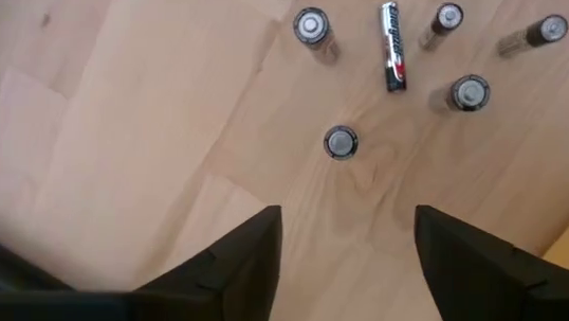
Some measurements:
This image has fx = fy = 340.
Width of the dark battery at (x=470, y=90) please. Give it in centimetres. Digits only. 1.4
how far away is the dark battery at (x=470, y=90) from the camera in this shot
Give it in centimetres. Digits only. 12.8
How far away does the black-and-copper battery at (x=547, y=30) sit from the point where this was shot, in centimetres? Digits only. 12.6
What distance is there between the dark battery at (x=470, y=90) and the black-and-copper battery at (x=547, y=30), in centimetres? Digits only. 3.6
